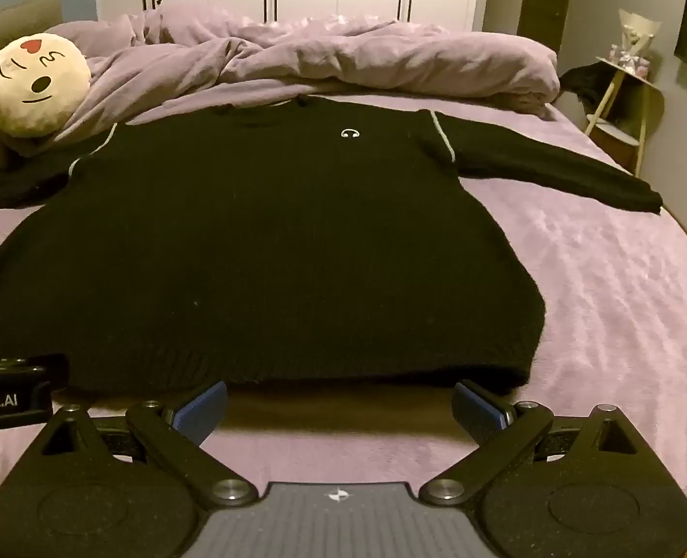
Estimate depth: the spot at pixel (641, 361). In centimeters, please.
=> 23.2 centimeters
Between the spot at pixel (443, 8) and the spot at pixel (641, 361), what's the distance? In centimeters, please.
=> 222.9 centimeters
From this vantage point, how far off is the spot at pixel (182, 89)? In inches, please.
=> 24.7 inches
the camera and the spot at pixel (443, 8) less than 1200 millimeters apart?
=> no
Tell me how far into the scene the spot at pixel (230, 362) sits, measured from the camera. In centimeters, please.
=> 21.4 centimeters
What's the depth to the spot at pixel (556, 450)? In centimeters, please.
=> 7.6 centimeters
